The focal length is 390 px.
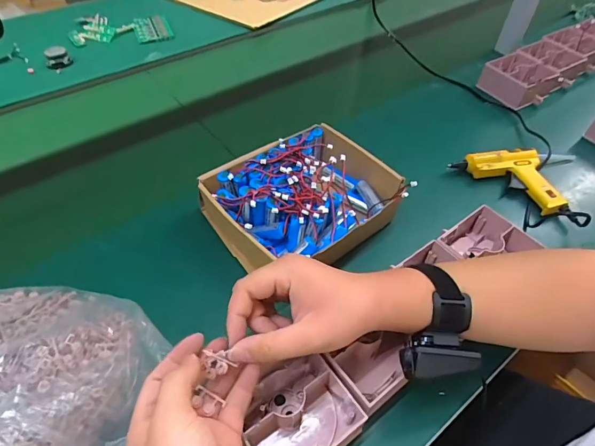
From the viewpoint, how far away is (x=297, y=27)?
978 millimetres

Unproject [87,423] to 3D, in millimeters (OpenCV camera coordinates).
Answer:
(-184, 176, 342)

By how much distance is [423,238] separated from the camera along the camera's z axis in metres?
0.634

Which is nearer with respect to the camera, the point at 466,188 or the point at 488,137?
the point at 466,188

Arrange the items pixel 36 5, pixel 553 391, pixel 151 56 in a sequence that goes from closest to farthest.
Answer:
1. pixel 553 391
2. pixel 151 56
3. pixel 36 5

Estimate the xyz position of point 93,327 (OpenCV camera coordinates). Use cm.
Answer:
(-21.3, 10.9, 40.6)

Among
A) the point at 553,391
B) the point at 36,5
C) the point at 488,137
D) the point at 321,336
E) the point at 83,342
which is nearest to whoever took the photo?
the point at 321,336

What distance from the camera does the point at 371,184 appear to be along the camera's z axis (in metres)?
0.564

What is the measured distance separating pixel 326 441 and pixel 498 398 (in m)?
0.295

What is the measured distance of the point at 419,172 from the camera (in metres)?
0.838

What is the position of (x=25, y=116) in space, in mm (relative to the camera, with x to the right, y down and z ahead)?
(-549, -215, 786)

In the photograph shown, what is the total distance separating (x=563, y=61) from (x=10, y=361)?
1.013 meters

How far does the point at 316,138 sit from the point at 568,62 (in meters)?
0.595

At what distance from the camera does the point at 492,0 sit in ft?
3.625

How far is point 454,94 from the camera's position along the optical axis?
78.5 cm

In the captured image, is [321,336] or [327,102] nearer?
[321,336]

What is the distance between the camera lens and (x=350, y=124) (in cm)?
82.6

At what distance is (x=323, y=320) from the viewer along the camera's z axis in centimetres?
32.3

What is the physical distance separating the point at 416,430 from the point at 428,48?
100.8 cm

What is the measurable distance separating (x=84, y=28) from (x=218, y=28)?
310 mm

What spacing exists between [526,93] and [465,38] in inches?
19.57

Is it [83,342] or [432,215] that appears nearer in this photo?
[83,342]

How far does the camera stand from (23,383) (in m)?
0.350
